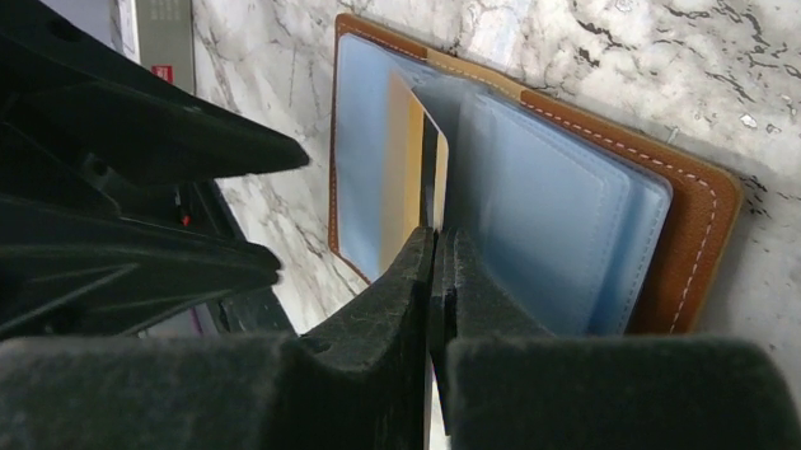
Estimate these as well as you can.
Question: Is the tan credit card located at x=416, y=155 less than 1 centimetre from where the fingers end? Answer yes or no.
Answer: no

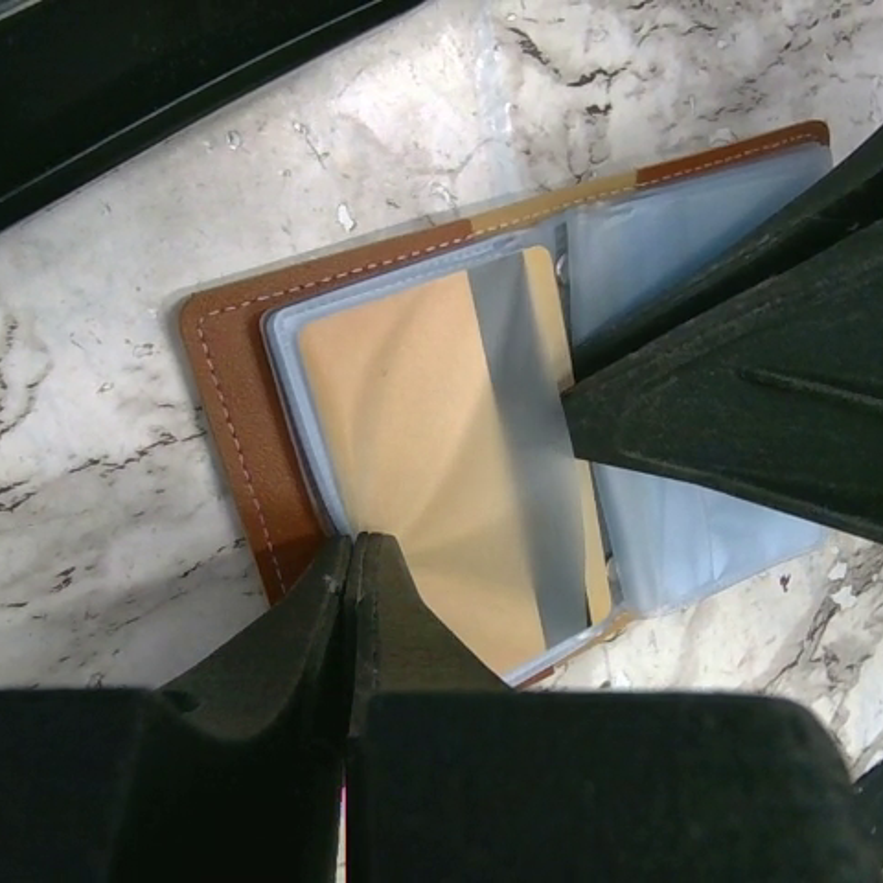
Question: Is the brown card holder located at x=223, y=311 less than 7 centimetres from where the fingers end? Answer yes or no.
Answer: yes

